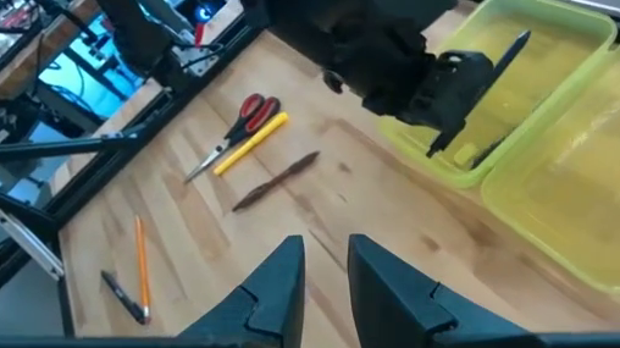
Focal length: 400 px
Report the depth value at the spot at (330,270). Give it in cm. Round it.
From the lens, the spot at (330,270) is about 43 cm away.

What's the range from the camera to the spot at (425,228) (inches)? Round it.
Along the camera's viewing axis, the spot at (425,228) is 16 in out.

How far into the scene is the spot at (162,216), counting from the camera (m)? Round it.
Looking through the camera, the spot at (162,216) is about 0.60 m away.

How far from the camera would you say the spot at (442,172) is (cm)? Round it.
Seen from the camera, the spot at (442,172) lies at a depth of 41 cm.

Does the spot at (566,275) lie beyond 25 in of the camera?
no

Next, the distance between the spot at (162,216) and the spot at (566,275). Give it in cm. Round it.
As the crow flies, the spot at (162,216) to the spot at (566,275) is 52 cm.

